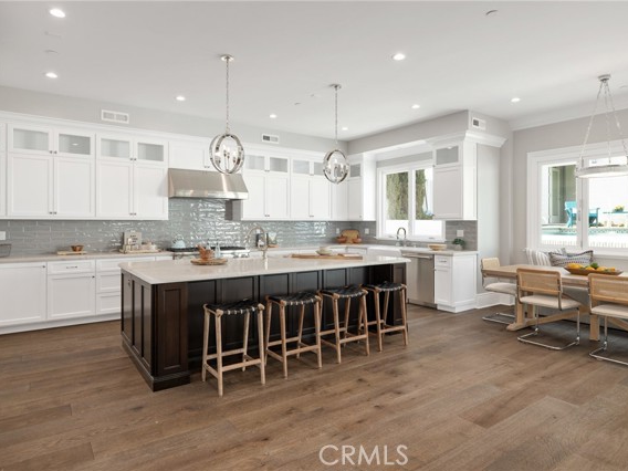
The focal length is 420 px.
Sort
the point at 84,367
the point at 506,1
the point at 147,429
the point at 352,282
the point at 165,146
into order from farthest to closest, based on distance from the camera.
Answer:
the point at 165,146
the point at 352,282
the point at 84,367
the point at 506,1
the point at 147,429

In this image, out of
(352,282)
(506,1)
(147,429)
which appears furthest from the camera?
(352,282)

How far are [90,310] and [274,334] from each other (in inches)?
109

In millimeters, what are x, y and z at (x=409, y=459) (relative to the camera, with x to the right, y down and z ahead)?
(546, 1278, 2418)

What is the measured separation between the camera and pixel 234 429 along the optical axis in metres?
2.75

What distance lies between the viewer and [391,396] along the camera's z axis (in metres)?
3.28

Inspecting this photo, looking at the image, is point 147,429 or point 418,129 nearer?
point 147,429

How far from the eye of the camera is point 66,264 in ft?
17.6

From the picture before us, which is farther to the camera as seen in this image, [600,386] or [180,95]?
[180,95]

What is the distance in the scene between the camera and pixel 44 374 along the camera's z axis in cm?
375

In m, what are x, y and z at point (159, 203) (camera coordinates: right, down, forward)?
(-2.30, -0.47, 6.32)

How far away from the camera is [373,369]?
3.87 metres

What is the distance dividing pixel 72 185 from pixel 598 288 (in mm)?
6351

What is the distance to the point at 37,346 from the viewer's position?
4.58m

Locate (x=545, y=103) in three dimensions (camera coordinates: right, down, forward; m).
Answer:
(3.25, -1.85, 5.94)

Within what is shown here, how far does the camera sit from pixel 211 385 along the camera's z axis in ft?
11.5

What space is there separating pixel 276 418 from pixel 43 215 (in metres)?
4.42

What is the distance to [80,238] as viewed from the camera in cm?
596

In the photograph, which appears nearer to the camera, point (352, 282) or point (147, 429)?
point (147, 429)

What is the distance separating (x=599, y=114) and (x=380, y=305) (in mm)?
4109

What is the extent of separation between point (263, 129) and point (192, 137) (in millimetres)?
1338

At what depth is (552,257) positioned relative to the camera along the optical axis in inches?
236

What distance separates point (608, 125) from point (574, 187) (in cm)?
93
